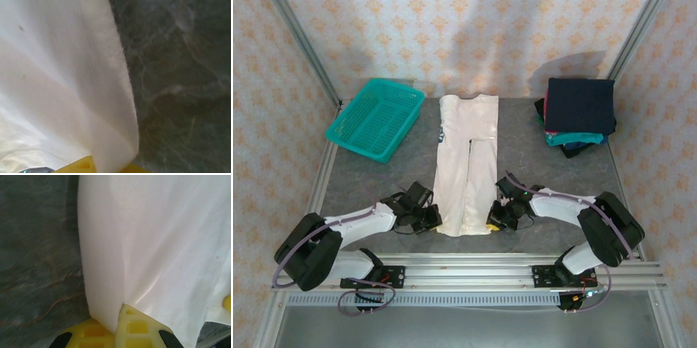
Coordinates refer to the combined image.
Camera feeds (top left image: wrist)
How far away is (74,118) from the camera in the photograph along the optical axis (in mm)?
91

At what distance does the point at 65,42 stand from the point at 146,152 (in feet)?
0.195

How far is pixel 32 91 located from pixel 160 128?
2.45 inches

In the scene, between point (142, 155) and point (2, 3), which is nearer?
point (2, 3)

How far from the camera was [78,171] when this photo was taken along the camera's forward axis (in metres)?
0.072

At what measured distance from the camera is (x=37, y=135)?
0.119m

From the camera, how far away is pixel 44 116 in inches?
4.00

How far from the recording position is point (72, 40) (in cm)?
6.6

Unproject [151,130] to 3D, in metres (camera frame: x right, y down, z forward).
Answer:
(0.014, 0.018, 0.079)

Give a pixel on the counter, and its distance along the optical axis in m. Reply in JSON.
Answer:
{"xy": [191, 73], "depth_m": 0.058}

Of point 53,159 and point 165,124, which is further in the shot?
point 53,159

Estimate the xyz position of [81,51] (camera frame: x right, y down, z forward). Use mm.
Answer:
(-12, -12, 67)

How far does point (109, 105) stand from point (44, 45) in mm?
33

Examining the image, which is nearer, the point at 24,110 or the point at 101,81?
the point at 101,81

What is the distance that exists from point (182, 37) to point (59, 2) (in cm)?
3.8

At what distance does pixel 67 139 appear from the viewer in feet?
0.342

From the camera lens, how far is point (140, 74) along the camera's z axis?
6.5cm

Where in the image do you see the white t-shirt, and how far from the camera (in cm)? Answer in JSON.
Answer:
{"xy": [30, 58], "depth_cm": 8.3}

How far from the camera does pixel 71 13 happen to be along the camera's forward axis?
61 mm
